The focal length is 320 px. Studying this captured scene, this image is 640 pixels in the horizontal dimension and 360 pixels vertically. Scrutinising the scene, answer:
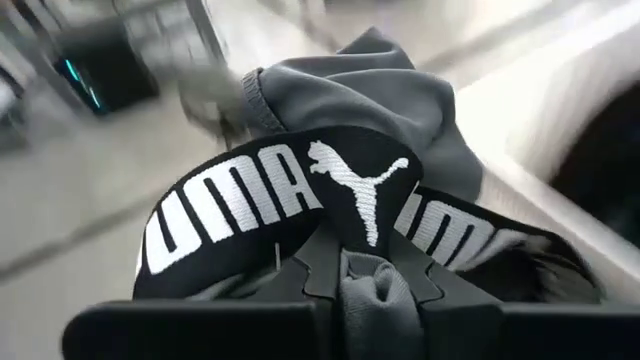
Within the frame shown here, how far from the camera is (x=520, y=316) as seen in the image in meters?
0.035

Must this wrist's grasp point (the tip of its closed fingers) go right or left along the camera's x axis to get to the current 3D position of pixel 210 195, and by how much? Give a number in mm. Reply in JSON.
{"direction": "left", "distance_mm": 48}

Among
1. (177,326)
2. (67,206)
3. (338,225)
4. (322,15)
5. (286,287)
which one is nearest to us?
(177,326)

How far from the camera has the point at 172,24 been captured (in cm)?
245.0

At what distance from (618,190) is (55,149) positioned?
281.6 cm

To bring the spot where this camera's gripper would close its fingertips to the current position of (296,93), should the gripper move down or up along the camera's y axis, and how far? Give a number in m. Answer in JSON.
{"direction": "up", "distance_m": 0.053}

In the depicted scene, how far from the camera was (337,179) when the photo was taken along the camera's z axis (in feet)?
0.323

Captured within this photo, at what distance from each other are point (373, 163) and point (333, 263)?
0.038 m

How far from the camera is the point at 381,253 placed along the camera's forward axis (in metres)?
0.081

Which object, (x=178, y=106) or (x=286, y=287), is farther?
(x=178, y=106)

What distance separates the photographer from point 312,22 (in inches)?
110.38

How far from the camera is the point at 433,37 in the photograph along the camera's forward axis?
2316 millimetres

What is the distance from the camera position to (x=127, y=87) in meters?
2.270

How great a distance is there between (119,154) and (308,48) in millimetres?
1535

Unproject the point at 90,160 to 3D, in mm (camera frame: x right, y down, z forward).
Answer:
(-1476, -142, 2041)

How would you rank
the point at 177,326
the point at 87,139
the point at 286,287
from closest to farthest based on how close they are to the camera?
the point at 177,326 → the point at 286,287 → the point at 87,139

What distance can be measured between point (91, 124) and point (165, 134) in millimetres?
696

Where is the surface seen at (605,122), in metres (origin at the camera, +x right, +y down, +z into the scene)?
(0.250, -0.053, 0.282)

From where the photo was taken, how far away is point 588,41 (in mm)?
271

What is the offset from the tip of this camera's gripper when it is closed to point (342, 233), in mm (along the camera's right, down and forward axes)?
(-5, -5, -21)

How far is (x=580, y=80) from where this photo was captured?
28.1 centimetres

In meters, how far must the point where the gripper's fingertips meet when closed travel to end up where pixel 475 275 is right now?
0.057

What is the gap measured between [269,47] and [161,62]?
2.861ft

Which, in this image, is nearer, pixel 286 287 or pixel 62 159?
pixel 286 287

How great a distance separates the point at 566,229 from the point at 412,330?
5.89 inches

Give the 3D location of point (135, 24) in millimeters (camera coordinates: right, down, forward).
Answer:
(-1360, -1153, 2333)

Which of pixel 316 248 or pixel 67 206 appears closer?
pixel 316 248
